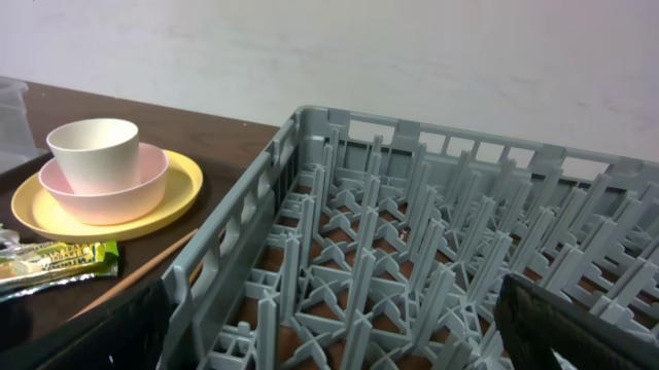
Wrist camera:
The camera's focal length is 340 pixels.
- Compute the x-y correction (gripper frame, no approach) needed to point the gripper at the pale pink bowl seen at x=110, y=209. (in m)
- Left 0.213 m, then down 0.087 m.
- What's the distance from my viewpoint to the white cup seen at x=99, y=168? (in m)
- Around 0.308 m.
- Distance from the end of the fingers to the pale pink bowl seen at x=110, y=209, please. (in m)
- Around 0.313 m.
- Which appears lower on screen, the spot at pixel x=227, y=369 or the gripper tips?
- The spot at pixel x=227, y=369.
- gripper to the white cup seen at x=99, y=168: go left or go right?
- Left.
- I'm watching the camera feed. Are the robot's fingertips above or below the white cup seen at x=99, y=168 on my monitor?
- Below.
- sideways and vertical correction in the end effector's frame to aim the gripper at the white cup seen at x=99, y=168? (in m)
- Left 0.212 m, then down 0.043 m.
